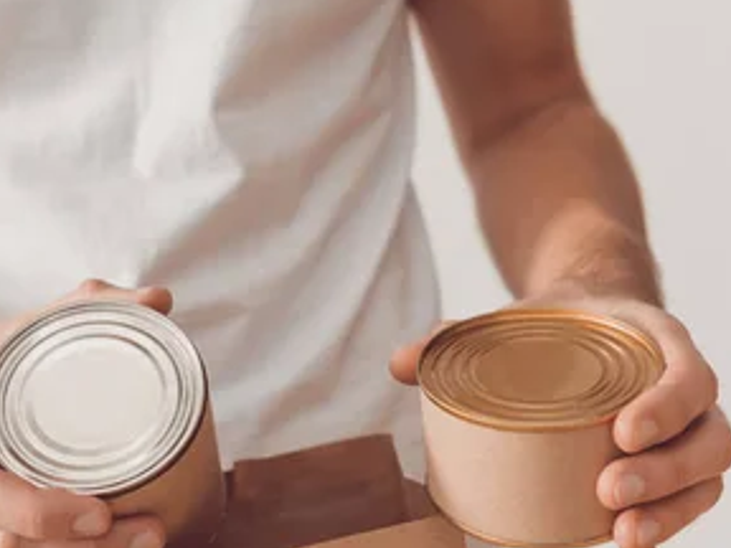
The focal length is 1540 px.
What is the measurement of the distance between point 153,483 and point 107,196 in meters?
0.33

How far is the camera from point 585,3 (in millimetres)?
1540

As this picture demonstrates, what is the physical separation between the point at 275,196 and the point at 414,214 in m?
0.14

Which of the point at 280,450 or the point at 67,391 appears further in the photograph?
the point at 280,450

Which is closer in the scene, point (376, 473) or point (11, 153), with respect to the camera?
point (376, 473)

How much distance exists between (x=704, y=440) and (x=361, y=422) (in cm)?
34

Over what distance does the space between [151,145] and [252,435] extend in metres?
0.19

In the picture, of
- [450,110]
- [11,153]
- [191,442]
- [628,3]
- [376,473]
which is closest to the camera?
[191,442]

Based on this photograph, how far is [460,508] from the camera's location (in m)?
0.63

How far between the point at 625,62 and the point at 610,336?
93 centimetres

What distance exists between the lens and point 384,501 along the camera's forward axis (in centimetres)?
71

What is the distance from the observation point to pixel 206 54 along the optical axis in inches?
34.4

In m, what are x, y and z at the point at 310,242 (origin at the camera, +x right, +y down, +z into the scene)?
(-0.03, -0.02, 0.93)

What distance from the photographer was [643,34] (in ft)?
5.12

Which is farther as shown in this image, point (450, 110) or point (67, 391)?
point (450, 110)

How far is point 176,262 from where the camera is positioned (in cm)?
91

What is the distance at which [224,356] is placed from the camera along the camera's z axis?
3.05ft

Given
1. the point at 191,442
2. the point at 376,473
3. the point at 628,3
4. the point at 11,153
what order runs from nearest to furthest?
the point at 191,442 → the point at 376,473 → the point at 11,153 → the point at 628,3

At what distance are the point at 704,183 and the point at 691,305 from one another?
13cm

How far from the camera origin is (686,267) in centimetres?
163

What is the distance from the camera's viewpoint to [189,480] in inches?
23.8

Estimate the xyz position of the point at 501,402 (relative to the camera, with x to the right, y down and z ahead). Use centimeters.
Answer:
(5, 5, 63)

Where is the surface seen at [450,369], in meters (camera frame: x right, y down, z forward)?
(0.04, 0.04, 0.66)
